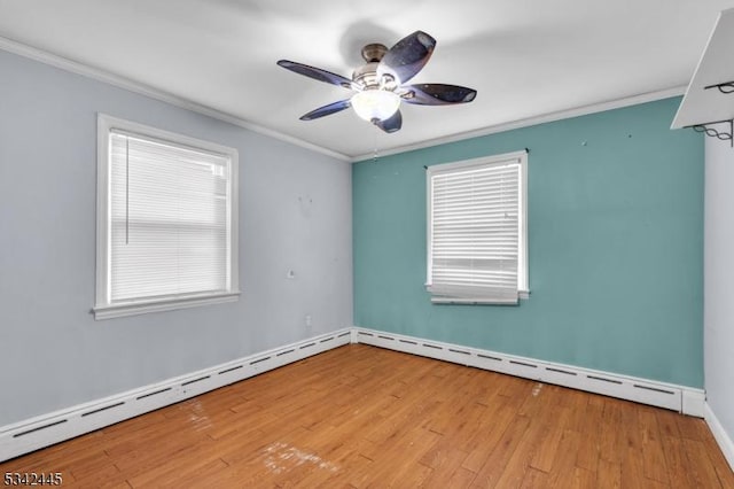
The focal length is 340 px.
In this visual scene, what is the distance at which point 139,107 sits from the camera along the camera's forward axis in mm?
2672

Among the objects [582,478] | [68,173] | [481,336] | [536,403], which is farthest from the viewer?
[481,336]

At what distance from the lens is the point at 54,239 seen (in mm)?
2273

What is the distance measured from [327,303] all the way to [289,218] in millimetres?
1235

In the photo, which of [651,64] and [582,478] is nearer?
[582,478]

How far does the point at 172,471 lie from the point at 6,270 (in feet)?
5.29

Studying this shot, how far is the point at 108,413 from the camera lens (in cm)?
246

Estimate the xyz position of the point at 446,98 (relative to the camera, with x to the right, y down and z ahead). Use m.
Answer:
(0.50, -0.93, 2.12)

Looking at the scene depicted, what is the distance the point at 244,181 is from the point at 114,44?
1500 mm

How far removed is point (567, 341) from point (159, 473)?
3.35 meters

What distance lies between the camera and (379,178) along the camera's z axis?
179 inches

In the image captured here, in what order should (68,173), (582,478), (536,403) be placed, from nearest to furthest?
(582,478) → (68,173) → (536,403)

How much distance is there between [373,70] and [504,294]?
2544 millimetres

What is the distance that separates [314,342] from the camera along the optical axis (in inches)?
163

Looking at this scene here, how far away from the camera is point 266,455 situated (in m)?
2.14

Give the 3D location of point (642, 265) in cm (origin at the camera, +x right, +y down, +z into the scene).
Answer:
(232, 18, 283)

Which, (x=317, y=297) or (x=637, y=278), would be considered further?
(x=317, y=297)

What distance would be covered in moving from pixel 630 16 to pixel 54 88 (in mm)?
3601

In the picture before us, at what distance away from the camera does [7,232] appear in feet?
6.88

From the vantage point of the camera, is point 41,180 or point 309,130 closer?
point 41,180

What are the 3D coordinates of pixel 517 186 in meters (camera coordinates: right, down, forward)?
(1.55, -0.60, 3.45)

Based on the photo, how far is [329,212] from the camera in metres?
4.45

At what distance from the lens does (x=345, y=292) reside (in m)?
4.68
